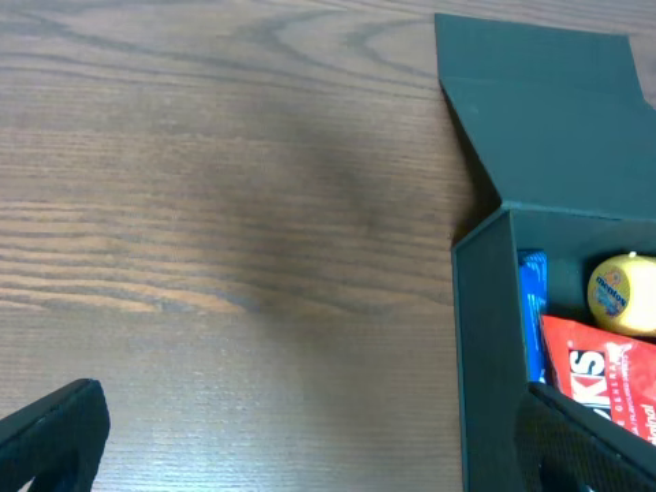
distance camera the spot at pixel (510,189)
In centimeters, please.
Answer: approximately 29 cm
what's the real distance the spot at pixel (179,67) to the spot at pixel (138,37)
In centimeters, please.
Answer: approximately 5 cm
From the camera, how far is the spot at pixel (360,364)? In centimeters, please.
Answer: approximately 31 cm
